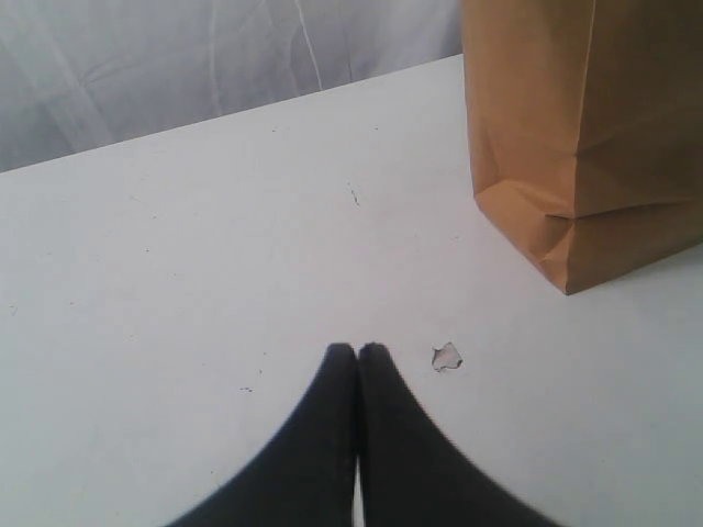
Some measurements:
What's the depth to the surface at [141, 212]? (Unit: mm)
599 millimeters.
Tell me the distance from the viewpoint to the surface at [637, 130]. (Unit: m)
0.312 meters.
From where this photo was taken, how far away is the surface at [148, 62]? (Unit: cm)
74.8 centimeters.
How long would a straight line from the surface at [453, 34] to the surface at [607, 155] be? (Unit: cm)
55.1 centimeters.
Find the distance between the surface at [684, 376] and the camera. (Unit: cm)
34.1 centimeters.
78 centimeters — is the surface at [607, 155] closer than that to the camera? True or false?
True.
